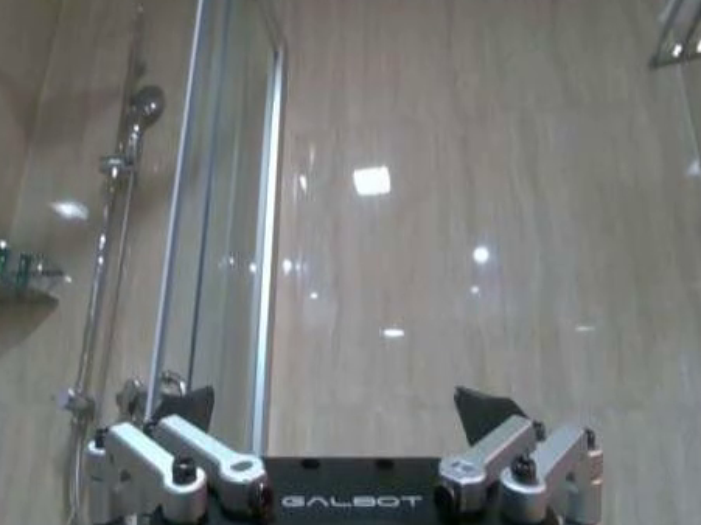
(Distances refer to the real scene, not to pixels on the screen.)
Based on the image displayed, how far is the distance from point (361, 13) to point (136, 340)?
95.4cm

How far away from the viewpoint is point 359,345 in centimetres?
122.4

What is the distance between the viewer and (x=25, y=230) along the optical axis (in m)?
1.42

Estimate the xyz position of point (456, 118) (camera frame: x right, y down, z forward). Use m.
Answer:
(0.276, -0.288, 1.349)

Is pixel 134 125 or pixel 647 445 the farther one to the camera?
pixel 134 125

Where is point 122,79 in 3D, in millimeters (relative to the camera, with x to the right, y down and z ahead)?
(-729, -437, 1526)

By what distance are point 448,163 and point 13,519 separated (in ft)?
4.20

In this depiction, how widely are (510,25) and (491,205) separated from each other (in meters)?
0.41

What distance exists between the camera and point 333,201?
1.34 m

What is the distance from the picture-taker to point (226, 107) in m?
1.11

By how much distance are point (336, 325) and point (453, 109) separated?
1.755 ft

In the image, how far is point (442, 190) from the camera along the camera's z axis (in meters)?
1.30

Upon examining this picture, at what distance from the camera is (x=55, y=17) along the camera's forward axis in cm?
160.8

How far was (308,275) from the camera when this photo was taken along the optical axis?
1288 mm

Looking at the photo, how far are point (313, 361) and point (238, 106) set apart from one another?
1.651 feet

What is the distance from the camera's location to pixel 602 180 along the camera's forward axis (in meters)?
1.25

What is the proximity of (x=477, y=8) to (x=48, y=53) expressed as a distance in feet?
4.52

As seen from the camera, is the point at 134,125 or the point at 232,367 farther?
the point at 134,125

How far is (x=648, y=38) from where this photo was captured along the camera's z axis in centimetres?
131.8

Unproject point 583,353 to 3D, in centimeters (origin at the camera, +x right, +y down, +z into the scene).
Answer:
(50.7, 14.7, 115.3)
